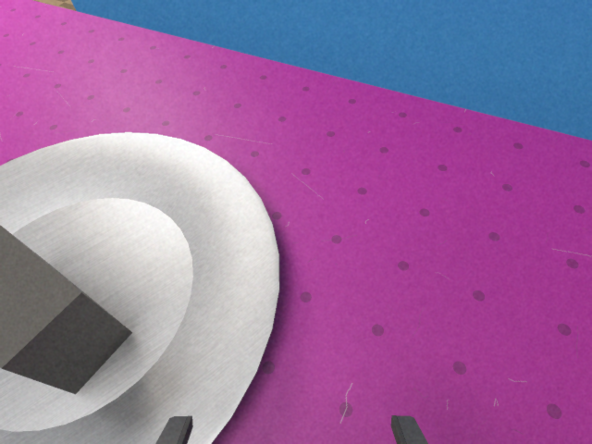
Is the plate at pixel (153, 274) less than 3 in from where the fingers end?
No.
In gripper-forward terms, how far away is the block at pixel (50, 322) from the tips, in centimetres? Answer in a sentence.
The axial distance from the jaws to the block at pixel (50, 322) is 3.2 cm.
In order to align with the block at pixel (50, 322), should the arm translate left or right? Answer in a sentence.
Measured against the claw, the block at pixel (50, 322) lies left.
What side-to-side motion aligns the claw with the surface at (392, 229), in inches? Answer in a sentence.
The lateral offset of the surface at (392, 229) from the gripper fingertips is 2.6 in to the right.
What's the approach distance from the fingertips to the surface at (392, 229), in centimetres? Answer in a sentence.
Moving straight along its axis, the tool tip reaches the level of the surface at (392, 229) after 12.2 cm.
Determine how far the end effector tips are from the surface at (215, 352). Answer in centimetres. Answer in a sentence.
The surface at (215, 352) is located 7.2 cm from the end effector's fingertips.
